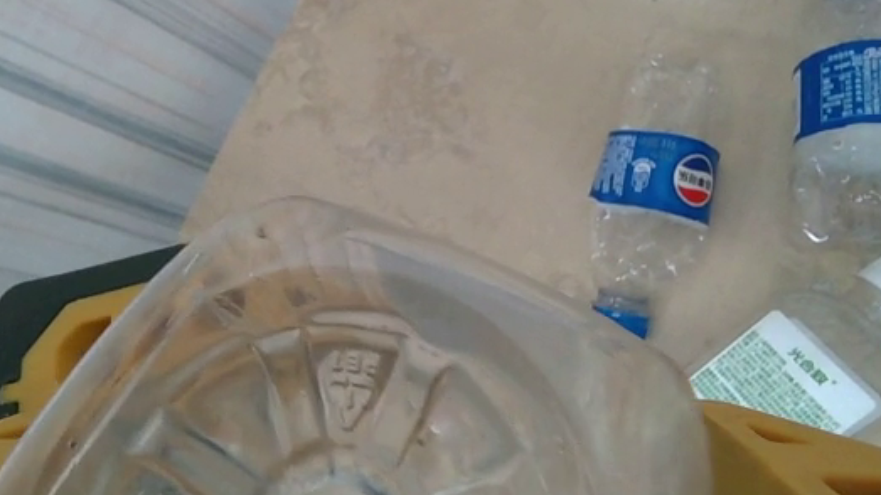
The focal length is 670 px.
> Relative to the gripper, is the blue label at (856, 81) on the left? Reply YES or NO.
NO
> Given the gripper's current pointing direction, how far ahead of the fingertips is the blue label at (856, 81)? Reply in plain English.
Ignoring sideways offset, the blue label at (856, 81) is ahead of the fingertips along the approach axis by 8.4 in.
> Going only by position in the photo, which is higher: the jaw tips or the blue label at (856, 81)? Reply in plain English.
The blue label at (856, 81) is higher in the photo.
